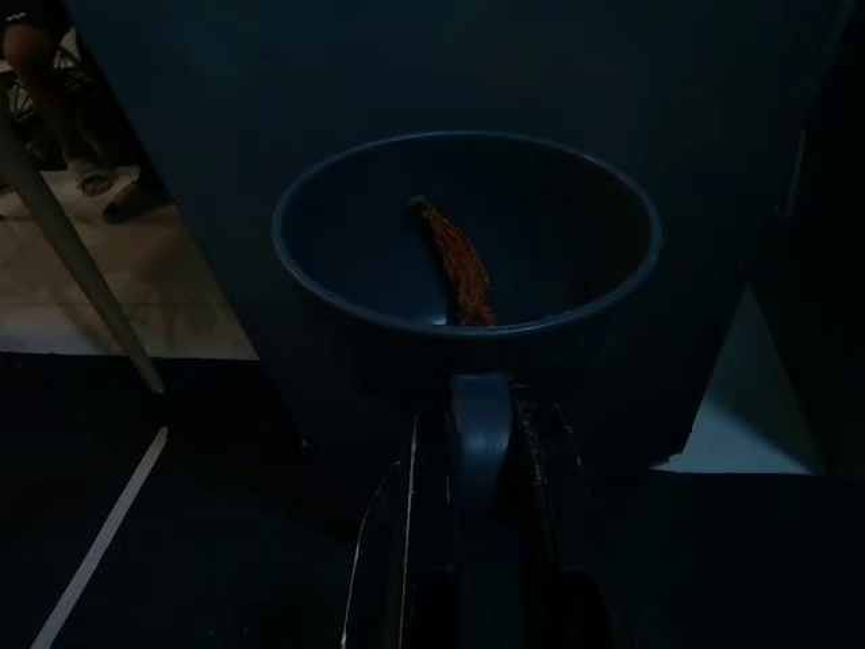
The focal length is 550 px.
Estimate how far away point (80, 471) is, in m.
0.981
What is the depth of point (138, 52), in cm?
39.2
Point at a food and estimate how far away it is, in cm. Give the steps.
Position in the image: (464, 267)
Edge pixels: (444, 265), (476, 252)
Span in pixels = √((476 - 444)² + (265 - 252)²) = 35 px
Actual span ≈ 1.2 cm
Distance from the camera = focal length · actual span / span in pixels = 550 · 1.2 / 35 = 18.9 cm
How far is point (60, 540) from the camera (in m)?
0.905
